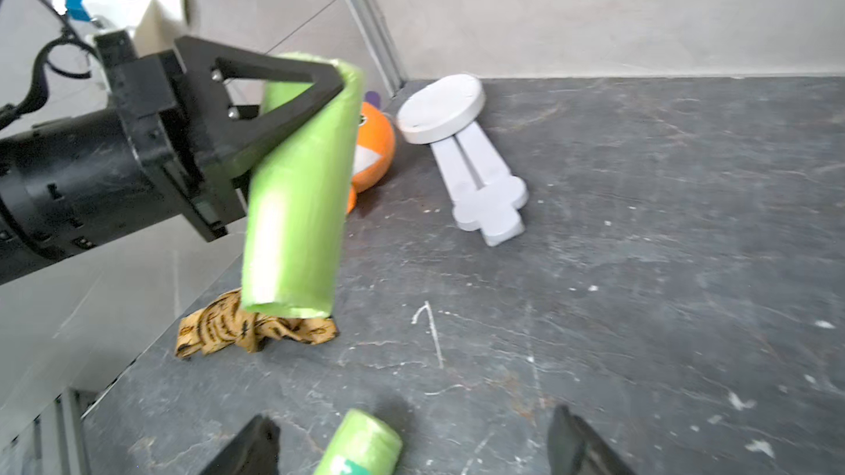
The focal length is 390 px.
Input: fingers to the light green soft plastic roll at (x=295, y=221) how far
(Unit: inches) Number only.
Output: 4.5
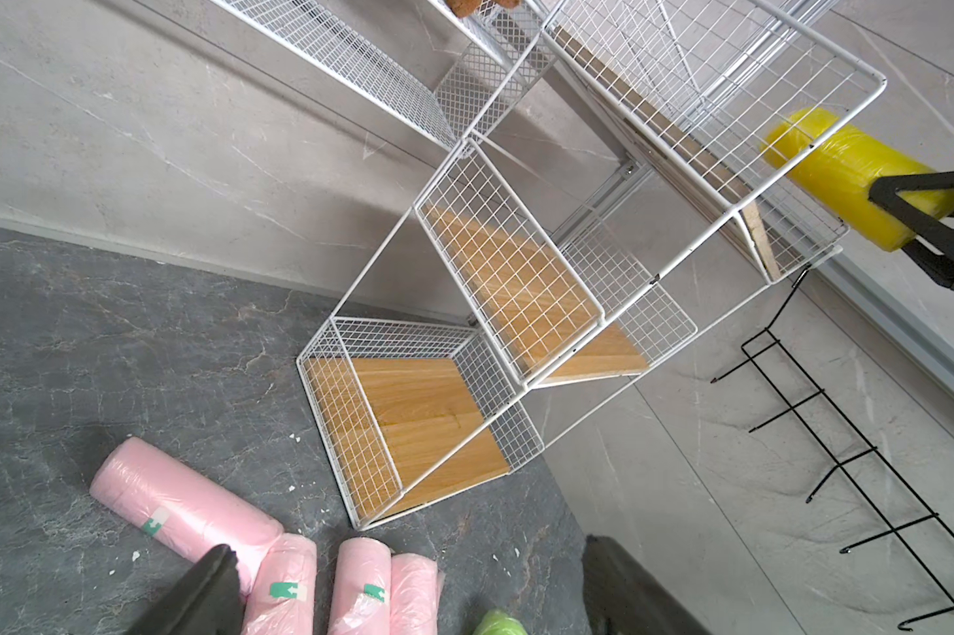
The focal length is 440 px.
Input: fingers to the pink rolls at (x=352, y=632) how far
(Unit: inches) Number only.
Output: 11.9
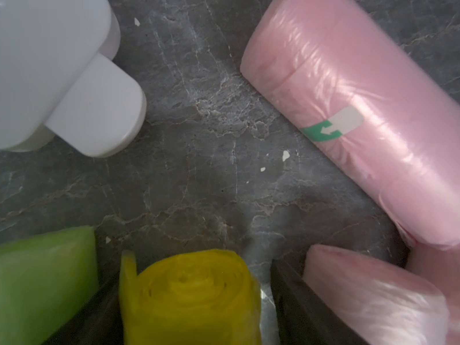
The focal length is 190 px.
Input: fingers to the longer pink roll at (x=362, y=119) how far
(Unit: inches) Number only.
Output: 3.8
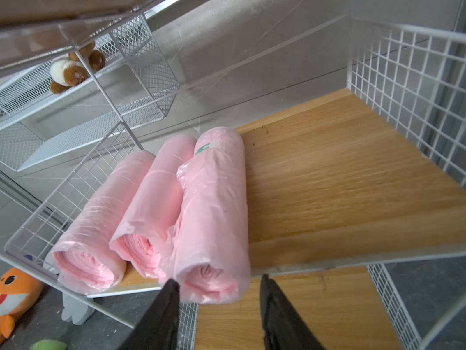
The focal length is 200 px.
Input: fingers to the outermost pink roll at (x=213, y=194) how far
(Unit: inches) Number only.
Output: 2.0
